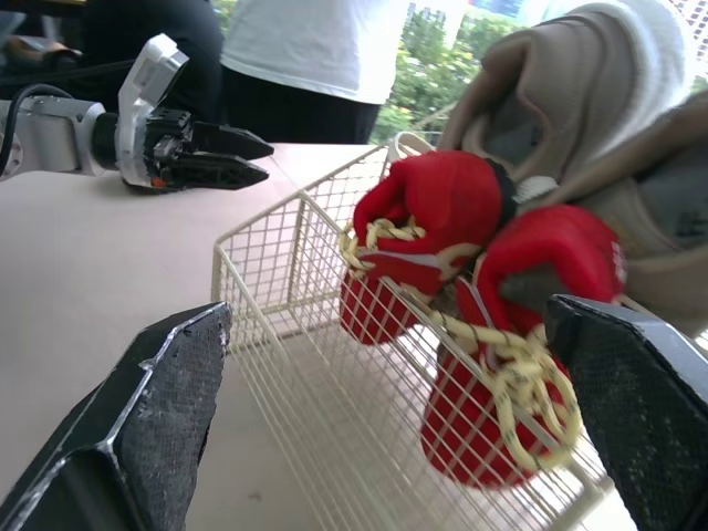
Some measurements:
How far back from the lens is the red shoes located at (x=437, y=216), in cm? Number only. 21.1
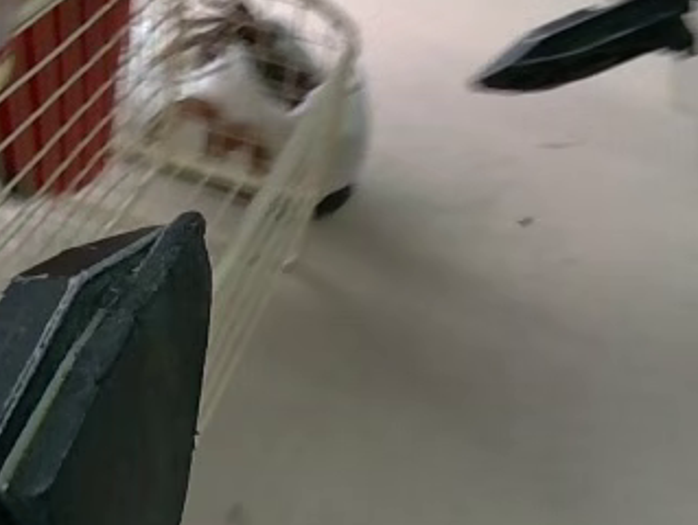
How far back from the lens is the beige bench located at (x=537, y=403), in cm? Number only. 32.9
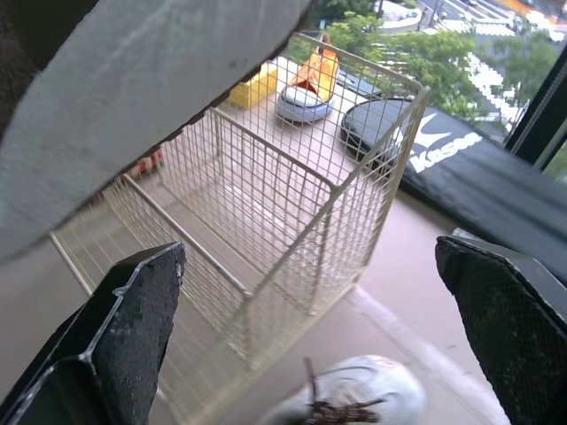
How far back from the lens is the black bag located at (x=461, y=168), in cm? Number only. 44.8
